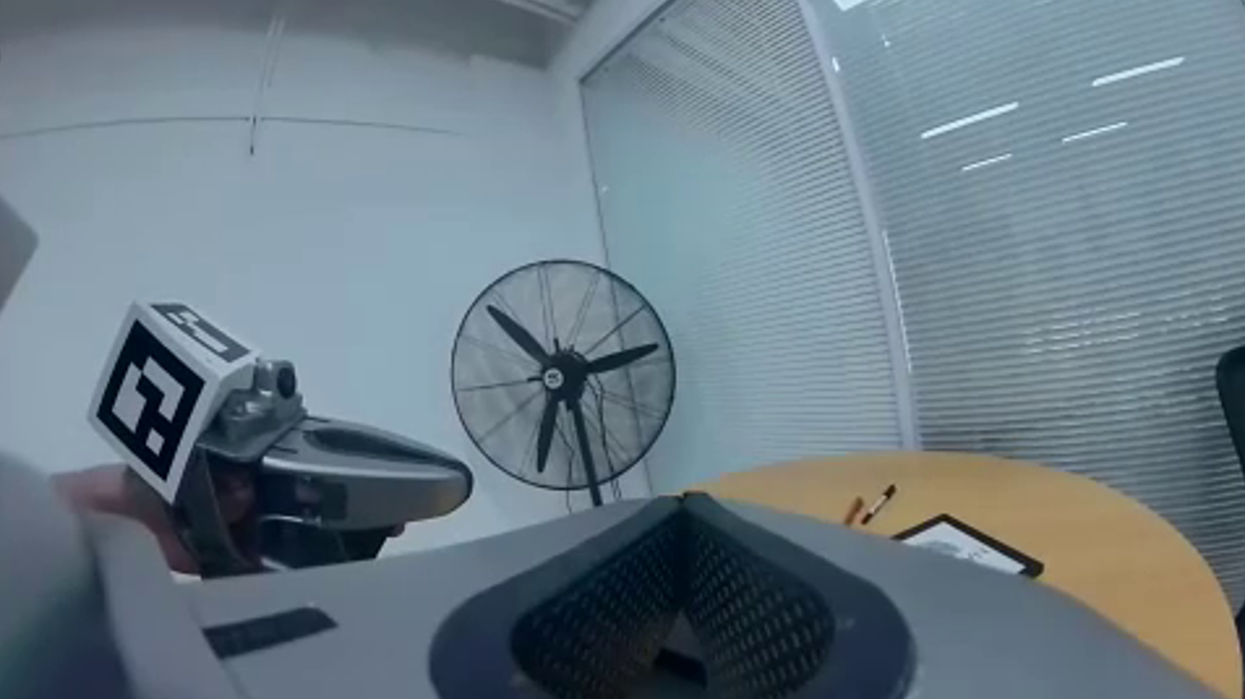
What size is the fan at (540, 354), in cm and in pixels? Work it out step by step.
Physical span: about 75.2 cm
Edge pixels: (478, 298), (646, 450)
Apparent span = sqrt((646 - 478)^2 + (450 - 298)^2) = 227 px
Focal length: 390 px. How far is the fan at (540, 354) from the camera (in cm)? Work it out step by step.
Depth = focal length * physical span / apparent span = 390 * 75.2 / 227 = 129.2 cm
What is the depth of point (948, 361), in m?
0.83
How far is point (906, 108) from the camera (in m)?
0.84
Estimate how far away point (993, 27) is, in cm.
66.5
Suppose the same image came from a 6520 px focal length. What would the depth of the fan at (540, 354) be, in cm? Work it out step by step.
Depth = focal length * physical span / apparent span = 6520 * 75.2 / 227 = 2159.9 cm
